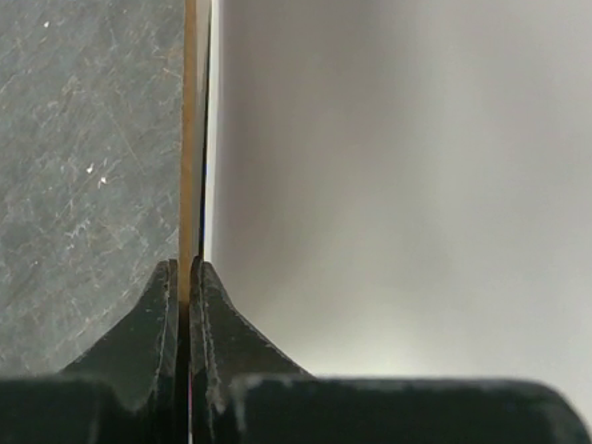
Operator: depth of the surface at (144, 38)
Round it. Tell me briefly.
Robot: Looks like 51 centimetres.
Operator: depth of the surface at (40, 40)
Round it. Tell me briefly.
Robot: Looks like 60 centimetres.
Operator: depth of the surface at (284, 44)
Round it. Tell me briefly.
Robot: Looks like 42 centimetres.
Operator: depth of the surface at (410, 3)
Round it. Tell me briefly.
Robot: Looks like 37 centimetres.
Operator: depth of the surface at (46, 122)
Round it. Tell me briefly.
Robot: Looks like 58 centimetres.
